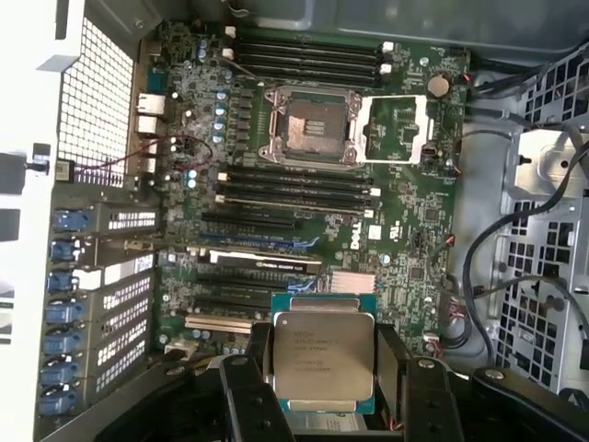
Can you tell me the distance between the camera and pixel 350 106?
1.139 feet

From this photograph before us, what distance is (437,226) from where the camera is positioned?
0.356 metres

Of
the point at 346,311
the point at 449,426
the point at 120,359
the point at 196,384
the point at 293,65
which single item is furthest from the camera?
the point at 293,65

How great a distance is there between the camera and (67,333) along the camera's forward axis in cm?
24.0

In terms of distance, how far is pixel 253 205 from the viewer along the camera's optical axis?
1.163 ft

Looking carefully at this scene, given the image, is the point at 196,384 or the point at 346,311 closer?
the point at 196,384

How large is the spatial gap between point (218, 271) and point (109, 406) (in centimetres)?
27.2

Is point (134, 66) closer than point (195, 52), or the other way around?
point (134, 66)

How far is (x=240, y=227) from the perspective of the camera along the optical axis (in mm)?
355

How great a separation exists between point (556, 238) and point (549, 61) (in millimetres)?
186

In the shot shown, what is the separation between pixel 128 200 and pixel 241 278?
12.6 centimetres

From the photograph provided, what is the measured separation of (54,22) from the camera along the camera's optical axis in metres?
0.217

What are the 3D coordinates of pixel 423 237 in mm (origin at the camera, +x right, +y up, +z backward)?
(126, -11, -356)

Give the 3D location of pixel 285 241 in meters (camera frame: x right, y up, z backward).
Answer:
(-0.009, -0.016, -0.353)

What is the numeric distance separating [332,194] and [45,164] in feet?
0.759

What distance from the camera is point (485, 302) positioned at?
1.203 feet

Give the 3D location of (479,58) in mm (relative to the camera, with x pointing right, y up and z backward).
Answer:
(185, 167, -361)

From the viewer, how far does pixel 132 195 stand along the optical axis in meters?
0.327

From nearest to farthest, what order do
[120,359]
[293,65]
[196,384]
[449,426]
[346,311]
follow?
[449,426], [196,384], [346,311], [120,359], [293,65]

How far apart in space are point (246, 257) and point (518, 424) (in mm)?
215

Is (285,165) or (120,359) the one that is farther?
(285,165)

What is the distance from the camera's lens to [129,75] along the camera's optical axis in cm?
30.9

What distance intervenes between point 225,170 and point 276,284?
119 mm
